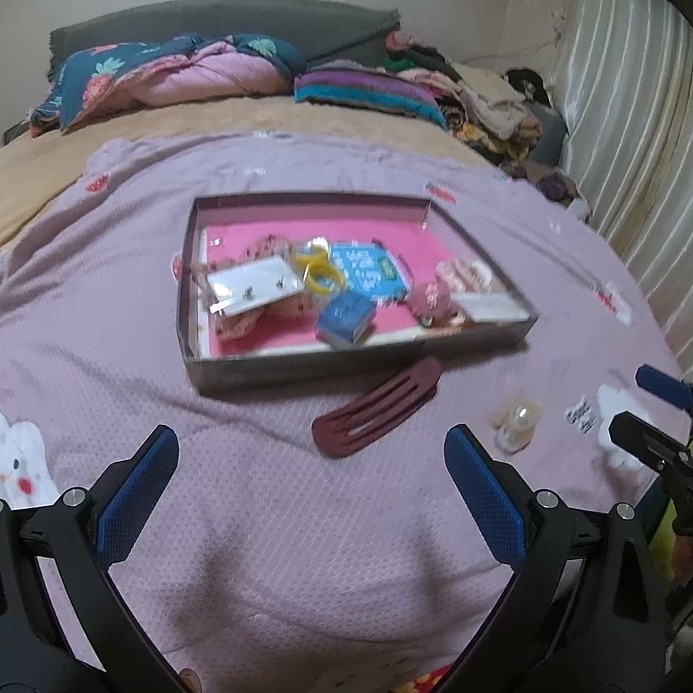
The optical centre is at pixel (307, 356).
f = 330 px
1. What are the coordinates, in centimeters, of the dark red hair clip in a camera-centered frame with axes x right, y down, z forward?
[4.6, 4.7, 21.8]
